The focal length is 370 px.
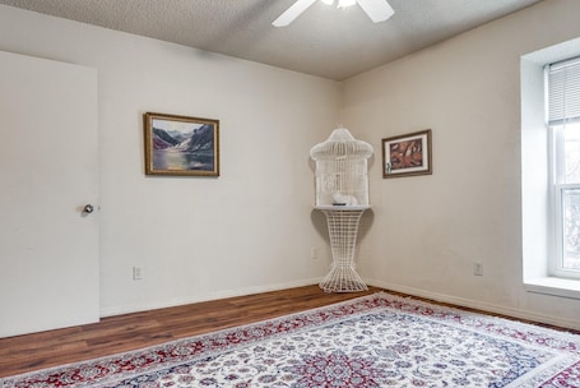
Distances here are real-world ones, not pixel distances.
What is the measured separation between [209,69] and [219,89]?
0.22m

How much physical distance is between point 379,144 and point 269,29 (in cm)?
178

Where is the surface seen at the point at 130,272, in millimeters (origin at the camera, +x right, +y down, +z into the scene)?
(-1398, 688, 3154)

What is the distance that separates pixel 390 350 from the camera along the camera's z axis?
2357 mm

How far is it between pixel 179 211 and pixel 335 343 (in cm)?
188

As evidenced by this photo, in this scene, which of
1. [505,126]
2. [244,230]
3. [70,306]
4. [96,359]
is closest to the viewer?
[96,359]

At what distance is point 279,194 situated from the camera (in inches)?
166

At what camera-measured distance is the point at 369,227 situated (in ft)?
14.5

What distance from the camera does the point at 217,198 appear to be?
12.2 feet

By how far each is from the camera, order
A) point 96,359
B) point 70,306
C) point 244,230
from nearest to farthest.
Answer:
point 96,359, point 70,306, point 244,230

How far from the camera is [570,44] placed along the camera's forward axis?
2969 mm

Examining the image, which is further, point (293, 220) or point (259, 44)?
point (293, 220)

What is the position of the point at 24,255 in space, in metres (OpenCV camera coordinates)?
(-1.93, 0.45, 2.56)

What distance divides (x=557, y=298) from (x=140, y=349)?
3.03 meters

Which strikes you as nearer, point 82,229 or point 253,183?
point 82,229

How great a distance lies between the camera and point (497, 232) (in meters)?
3.31

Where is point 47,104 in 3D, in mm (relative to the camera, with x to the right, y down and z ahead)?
(-1827, -676, 2689)

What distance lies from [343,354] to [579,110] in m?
2.71

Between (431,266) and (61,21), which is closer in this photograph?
(61,21)

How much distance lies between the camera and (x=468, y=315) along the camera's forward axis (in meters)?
3.09

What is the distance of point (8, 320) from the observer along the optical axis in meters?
2.48

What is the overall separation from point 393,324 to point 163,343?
1661mm

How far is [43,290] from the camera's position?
263cm
